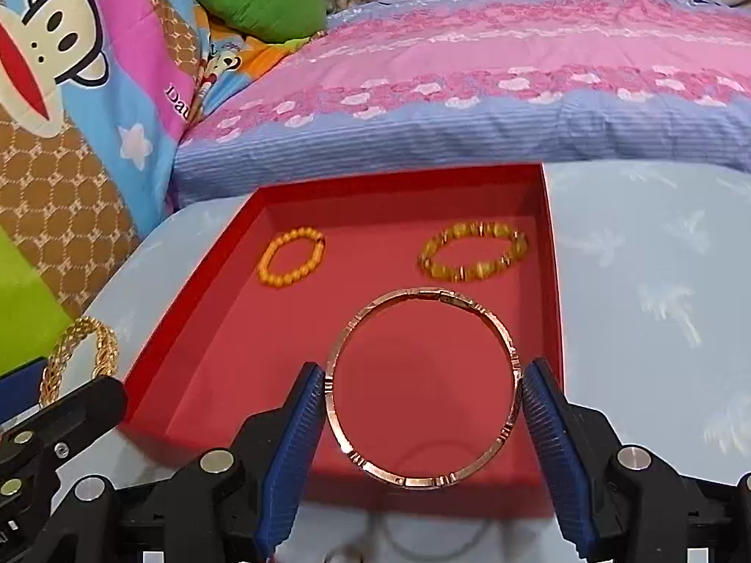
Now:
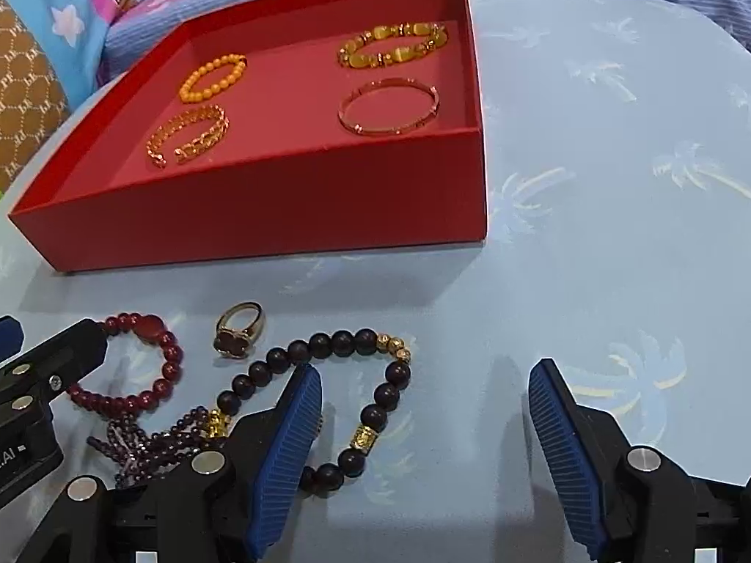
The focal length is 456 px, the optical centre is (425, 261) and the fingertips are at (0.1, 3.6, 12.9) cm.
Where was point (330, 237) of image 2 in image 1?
[419, 498]
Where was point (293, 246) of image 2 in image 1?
[387, 503]
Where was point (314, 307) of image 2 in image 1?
out of view
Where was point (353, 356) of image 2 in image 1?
out of view
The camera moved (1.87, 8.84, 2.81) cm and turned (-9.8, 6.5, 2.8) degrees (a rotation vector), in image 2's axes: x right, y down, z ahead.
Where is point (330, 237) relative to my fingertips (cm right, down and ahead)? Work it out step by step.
In image 1: (419, 498)
Lens distortion: too large to triangulate
Depth by eye ≈ 17.0 cm
Right of the camera = (x - centre x) * depth / focal length = (330 - 425) * 17.0 / 456 = -3.5 cm
Down from the camera = (y - centre y) * depth / focal length = (237 - 261) * 17.0 / 456 = -0.9 cm
Offset = (right, down, depth) - fingertips = (-3.5, -0.9, 17.0) - (0.1, 3.6, 12.9) = (-3.6, -4.5, 4.1) cm
Between the fingers? no
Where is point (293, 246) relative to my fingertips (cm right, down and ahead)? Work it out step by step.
In image 1: (387, 503)
Lens distortion: too large to triangulate
Depth by eye ≈ 17.5 cm
Right of the camera = (x - centre x) * depth / focal length = (293 - 425) * 17.5 / 456 = -5.1 cm
Down from the camera = (y - centre y) * depth / focal length = (246 - 261) * 17.5 / 456 = -0.6 cm
Offset = (right, down, depth) - fingertips = (-5.1, -0.6, 17.5) - (0.1, 3.6, 12.9) = (-5.2, -4.2, 4.6) cm
Between the fingers? no
